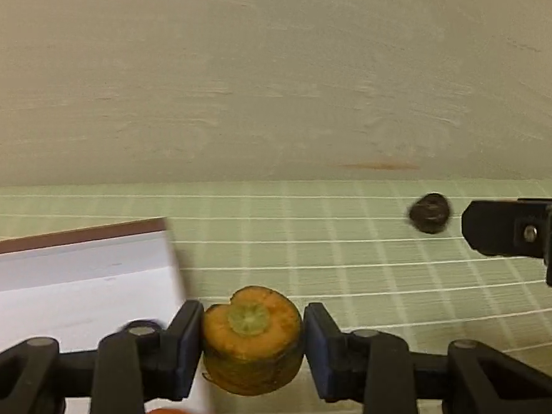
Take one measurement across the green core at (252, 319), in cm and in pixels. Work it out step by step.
Real size ≈ 1.3 cm
Edge pixels: (227, 319), (269, 319)
Size in pixels = 269 − 227 = 42 px
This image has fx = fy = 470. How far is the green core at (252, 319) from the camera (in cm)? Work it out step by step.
Depth = focal length × real size / size in pixels = 470 × 1.3 / 42 = 14.5 cm
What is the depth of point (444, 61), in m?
0.449
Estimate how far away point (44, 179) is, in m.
0.504
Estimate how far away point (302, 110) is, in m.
0.476
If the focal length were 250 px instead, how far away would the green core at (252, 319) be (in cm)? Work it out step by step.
Depth = focal length × real size / size in pixels = 250 × 1.3 / 42 = 7.7 cm
